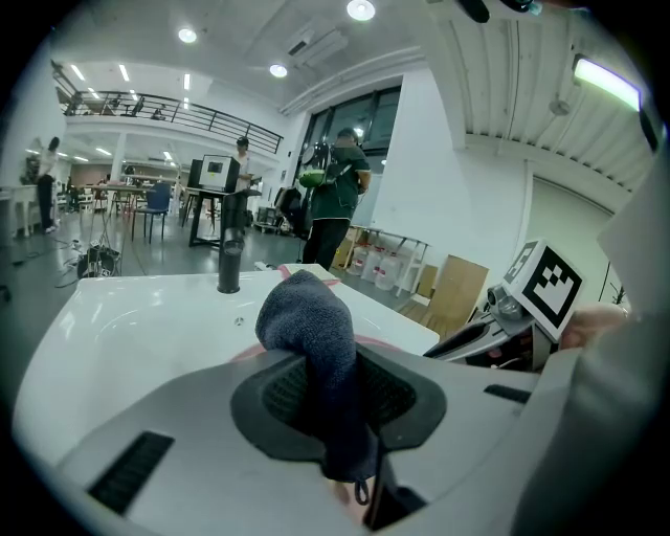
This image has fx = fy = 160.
What's the camera depth reading for the point at [429, 154]?
A) 2144 mm B) 4006 mm
Answer:
A
Less than 1000 mm between the lens and the point at [479, 248]?
A) Yes B) No
Answer:
B
Can you tell how far the point at [204, 341] is from the camera?
A) 262 mm B) 165 mm
Answer:
B
When you look at this picture and think about how far things are from the camera, which would you say is nearer, the point at [276, 325] or the point at [239, 242]?
A) the point at [276, 325] B) the point at [239, 242]
Answer:
A
The point at [439, 168] or the point at [338, 370], which one's closer?
A) the point at [439, 168] B) the point at [338, 370]
Answer:
B
